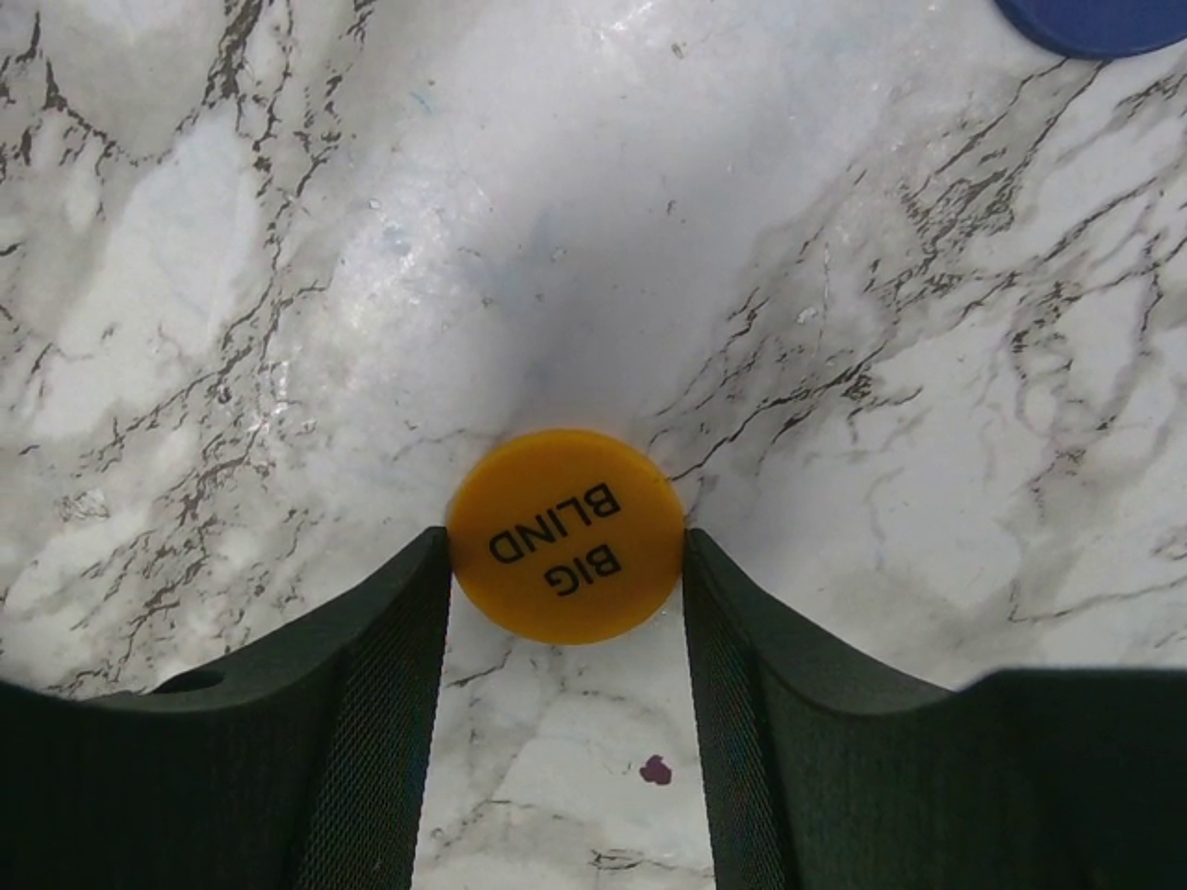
The image puts the yellow BIG BLIND token at a depth of 5.7 inches.
From the image, the width of the yellow BIG BLIND token is estimated at 1.8 inches.
